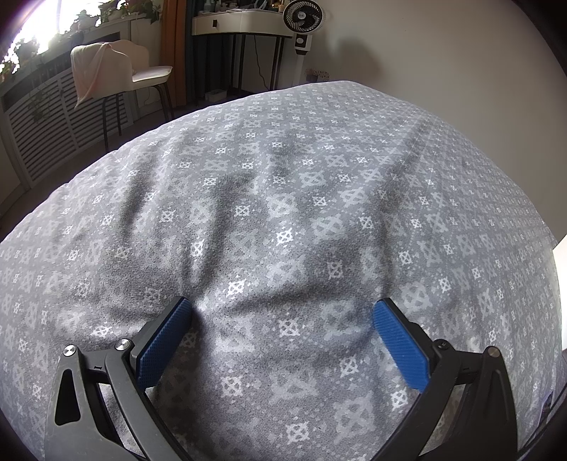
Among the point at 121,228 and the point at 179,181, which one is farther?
the point at 179,181

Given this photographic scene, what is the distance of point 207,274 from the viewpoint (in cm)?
11.3

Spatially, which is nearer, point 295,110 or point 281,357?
point 281,357

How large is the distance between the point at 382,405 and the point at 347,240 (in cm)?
9.8

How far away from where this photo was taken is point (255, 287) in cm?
10.8

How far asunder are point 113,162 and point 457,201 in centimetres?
39.3

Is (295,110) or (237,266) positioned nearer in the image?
(237,266)

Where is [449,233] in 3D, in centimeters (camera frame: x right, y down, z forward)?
(14.5, -0.1, 14.6)

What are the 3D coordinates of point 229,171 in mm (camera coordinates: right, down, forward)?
(-42, -52, 171)

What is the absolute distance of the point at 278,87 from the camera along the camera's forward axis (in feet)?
3.80

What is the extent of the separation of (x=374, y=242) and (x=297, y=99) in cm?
29.0

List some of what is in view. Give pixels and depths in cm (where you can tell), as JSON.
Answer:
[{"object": "grey patterned bedspread", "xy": [283, 177], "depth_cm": 16.6}, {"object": "towel", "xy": [87, 66]}, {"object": "fan", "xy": [301, 17]}]

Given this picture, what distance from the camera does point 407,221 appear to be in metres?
0.15

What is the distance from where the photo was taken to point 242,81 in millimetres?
1361

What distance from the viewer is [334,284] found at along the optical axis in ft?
0.37

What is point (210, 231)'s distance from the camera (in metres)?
0.13

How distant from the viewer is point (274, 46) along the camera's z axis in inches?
40.10

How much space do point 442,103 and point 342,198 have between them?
1.11m
